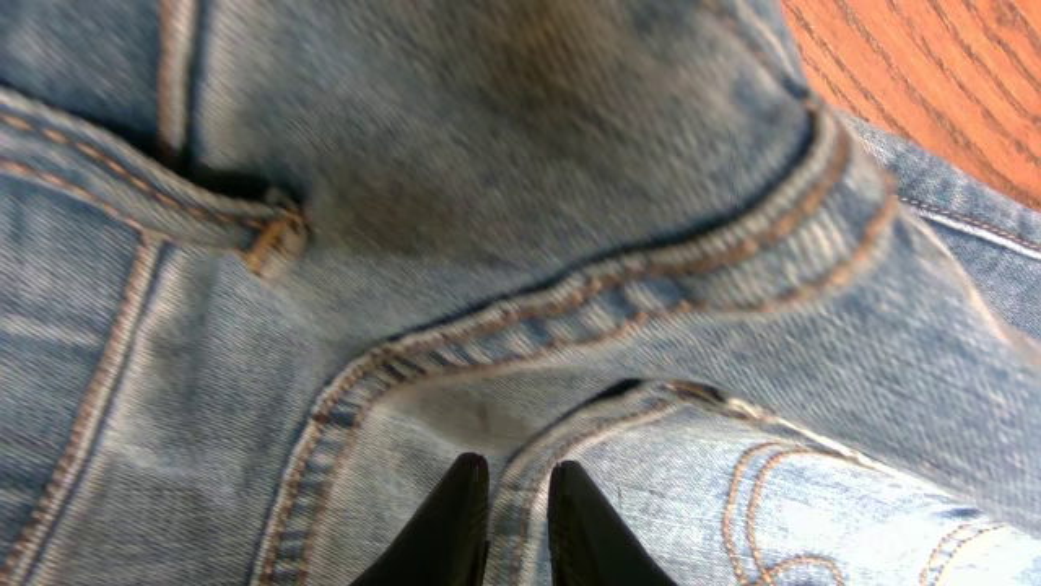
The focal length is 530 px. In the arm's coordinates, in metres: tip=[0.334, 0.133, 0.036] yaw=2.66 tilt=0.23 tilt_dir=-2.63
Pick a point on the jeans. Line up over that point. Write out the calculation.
Jeans: at (413, 230)
Going straight down, the gripper lands at: (498, 386)
Gap right in the image ≈ -0.019 m
Gap up in the image ≈ 0.040 m
Image right, in the arm's axes = (cos(yaw), sin(yaw)) = (cos(2.66), sin(2.66)) = (-0.886, 0.463)
Image up, in the arm's axes = (-sin(yaw), cos(yaw)) = (-0.463, -0.886)
Move = gap right · image right + gap up · image up = -0.019 · (-0.886, 0.463) + 0.040 · (-0.463, -0.886) = (-0.002, -0.044) m
New position = tip + move = (0.334, 0.133) + (-0.002, -0.044) = (0.332, 0.089) m
Length of the move = √((-0.002)² + (-0.044)²) = 0.044 m
Lined up before moving (within 0.02 m)? 0.044 ≥ 0.02, so no
